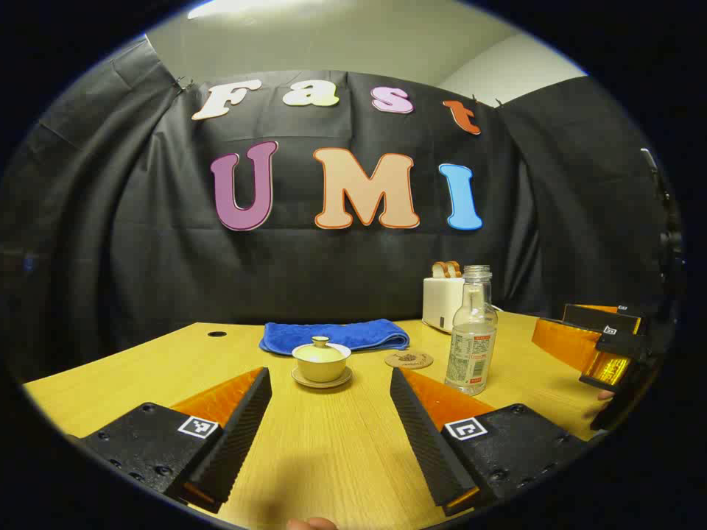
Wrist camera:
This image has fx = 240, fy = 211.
**Question:** Would the spot at (235, 383) be farther from the viewpoint than the spot at (265, 308)? (yes/no)
**Answer:** No

**Question:** Where along the depth axis is the spot at (153, 297), counting from the camera? Tell me briefly.
**Answer:** Depth: 21.2in.

**Question:** Please report the distance between the lens and the spot at (490, 143). Answer in a sentence.
**Answer:** Its depth is about 31.9in.

**Question:** Measure the spot at (402, 271) to the spot at (340, 138), straight line. Tell me briefly.
**Answer:** ~22.3in

**Question:** So how far away from us is the spot at (402, 271) in this picture? Tell me briefly.
**Answer:** About 28.9in from the camera.

**Question:** Depth of the spot at (445, 158) from the viewer? Answer in a sentence.
**Answer:** It's roughly 30.5in from the lens.

**Question:** the depth at the spot at (340, 138)? Tell me briefly.
**Answer:** Around 28.5in.

